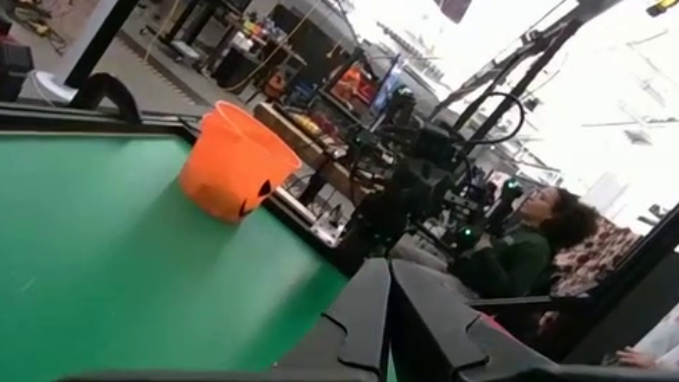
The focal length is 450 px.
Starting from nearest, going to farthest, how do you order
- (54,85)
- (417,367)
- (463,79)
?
(417,367)
(54,85)
(463,79)

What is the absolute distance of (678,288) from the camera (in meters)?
2.732

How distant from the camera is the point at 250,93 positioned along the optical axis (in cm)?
556.8

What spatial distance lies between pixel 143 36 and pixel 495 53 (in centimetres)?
393.0

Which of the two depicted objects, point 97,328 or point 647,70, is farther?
point 647,70

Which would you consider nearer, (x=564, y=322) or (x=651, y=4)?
(x=564, y=322)

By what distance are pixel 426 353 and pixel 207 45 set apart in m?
5.956

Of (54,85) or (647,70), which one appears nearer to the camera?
(54,85)

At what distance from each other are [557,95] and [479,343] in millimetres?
4834

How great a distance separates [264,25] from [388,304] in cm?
579.6

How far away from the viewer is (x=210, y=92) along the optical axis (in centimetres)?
518.1

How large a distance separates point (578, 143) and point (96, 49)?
4.154m

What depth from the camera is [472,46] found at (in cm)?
489.6

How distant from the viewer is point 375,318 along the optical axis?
0.073 meters

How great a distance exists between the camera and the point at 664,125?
3994 mm

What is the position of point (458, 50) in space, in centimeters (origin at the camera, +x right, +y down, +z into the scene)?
(134.5, -157.4, 506.0)

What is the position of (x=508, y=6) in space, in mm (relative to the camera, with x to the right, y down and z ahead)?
(1666, -1813, 4404)

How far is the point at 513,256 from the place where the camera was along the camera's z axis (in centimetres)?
205.2

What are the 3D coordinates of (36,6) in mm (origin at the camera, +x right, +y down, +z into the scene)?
(-2341, -1427, 3550)

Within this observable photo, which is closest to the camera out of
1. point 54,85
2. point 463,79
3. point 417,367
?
point 417,367

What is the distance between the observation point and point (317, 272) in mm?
680

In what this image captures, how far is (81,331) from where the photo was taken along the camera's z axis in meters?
0.304

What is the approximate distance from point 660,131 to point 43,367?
490.1 centimetres
